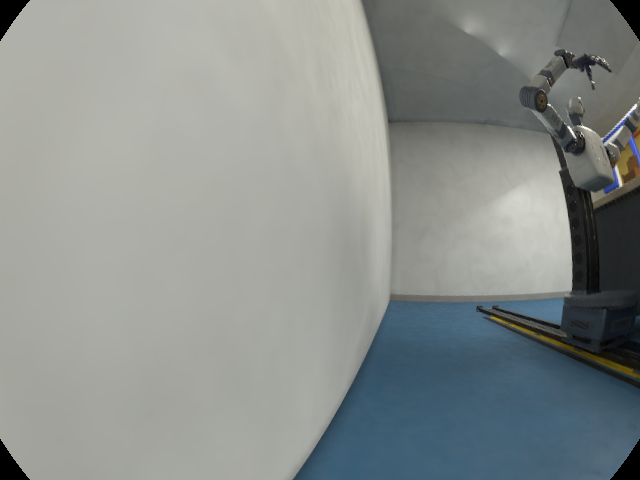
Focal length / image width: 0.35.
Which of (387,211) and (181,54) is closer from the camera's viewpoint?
(181,54)

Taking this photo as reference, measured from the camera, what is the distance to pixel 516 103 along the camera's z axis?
2375 mm

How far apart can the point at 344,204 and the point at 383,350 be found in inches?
32.30

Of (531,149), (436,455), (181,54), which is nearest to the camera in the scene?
(181,54)

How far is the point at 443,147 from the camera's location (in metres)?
3.474

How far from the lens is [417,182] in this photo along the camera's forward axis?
3.558 metres

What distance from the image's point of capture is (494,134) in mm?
3133

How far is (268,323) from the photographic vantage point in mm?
195

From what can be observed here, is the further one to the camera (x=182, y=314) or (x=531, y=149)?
(x=531, y=149)

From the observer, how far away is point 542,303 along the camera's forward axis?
1959 millimetres

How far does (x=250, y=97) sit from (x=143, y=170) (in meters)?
0.116

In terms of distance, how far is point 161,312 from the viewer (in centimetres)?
9.5

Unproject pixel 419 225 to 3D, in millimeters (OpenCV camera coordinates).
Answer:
(1616, -235, 3443)

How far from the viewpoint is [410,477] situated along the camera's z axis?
0.206 m

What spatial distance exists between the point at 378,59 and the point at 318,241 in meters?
3.426

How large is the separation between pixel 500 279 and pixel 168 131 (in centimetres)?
410.9

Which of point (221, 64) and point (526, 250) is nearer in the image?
point (221, 64)

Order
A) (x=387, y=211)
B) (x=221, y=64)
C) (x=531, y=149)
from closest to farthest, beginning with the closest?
(x=221, y=64), (x=387, y=211), (x=531, y=149)

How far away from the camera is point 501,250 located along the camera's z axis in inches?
113.46

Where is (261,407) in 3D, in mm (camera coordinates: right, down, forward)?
(-56, 162, 173)

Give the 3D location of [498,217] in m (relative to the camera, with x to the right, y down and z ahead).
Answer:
(2.990, -0.377, 2.972)

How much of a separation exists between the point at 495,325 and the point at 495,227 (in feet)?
8.139

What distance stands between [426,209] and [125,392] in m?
3.894
